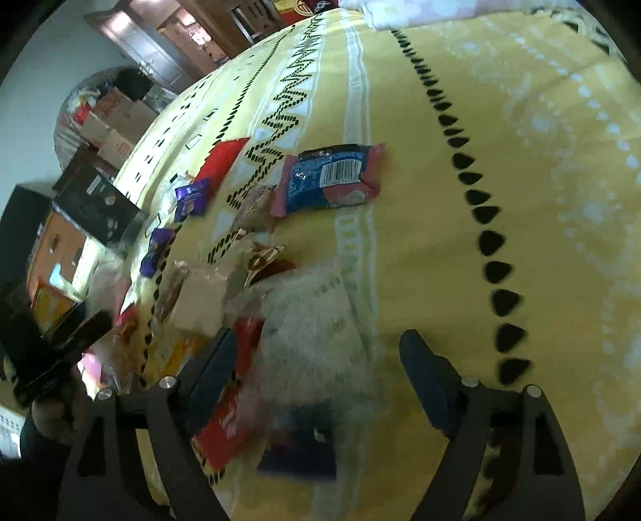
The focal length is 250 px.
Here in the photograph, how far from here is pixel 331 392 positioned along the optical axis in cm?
11.7

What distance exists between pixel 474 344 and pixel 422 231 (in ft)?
0.232

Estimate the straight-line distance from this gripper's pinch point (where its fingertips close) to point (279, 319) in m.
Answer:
0.025

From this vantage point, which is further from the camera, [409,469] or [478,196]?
[478,196]

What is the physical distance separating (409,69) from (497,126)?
0.149m

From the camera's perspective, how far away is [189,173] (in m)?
0.333

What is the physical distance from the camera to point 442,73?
0.183 metres

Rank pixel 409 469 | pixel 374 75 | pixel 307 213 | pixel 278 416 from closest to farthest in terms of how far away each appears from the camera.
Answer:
pixel 409 469, pixel 278 416, pixel 307 213, pixel 374 75

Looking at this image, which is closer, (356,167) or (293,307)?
(293,307)

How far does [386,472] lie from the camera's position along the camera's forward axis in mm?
88

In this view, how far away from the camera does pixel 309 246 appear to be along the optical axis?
0.547 ft

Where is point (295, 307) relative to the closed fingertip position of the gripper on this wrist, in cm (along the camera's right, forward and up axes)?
(-1.5, 0.6, 1.4)

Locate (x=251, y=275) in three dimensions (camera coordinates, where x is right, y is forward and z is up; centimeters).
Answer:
(-4.4, 15.7, -0.6)

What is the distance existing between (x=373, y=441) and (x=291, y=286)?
0.098 metres

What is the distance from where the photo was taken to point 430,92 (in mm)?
179

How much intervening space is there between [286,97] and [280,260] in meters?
0.286

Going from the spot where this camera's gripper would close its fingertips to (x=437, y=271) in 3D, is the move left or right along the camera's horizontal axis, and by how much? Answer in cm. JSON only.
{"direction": "right", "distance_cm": 6.3}

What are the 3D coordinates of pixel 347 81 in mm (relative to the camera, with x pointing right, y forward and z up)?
(36, 251, 239)

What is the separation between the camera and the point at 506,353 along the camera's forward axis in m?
0.088

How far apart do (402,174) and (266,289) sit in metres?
0.120

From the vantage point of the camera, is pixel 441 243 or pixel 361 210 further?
pixel 361 210

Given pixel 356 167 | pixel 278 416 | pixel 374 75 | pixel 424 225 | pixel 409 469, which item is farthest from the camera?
pixel 374 75

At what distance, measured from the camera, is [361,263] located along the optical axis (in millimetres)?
145

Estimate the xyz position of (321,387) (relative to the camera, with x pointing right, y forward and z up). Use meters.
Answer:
(0.001, 0.119, -0.064)

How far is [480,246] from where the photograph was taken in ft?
0.379

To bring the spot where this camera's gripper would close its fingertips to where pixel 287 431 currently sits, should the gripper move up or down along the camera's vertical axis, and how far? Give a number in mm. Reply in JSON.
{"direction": "down", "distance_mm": 49}
